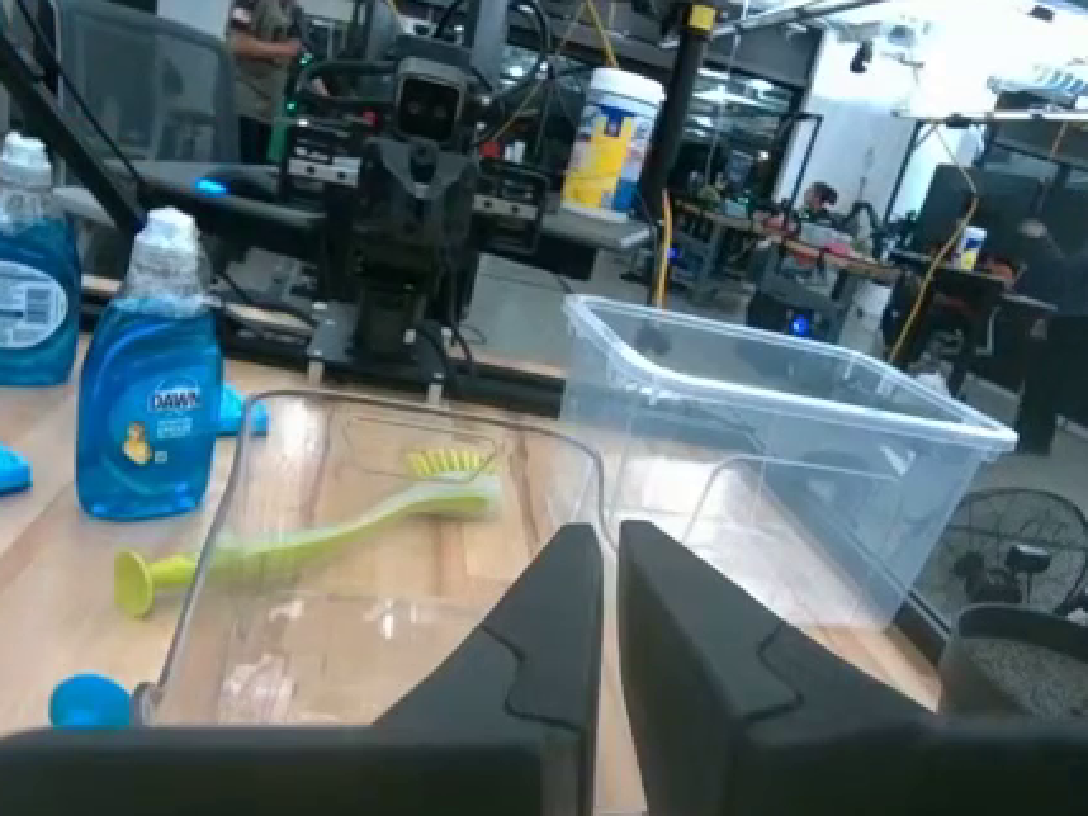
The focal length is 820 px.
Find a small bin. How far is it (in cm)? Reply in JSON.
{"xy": [784, 452], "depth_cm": 45.0}
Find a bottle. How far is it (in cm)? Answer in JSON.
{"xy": [153, 363], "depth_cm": 42.0}
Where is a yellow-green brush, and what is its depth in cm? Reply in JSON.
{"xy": [457, 490], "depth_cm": 53.9}
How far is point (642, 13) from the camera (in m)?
1.282
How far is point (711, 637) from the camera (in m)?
0.072
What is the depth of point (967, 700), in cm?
31.7
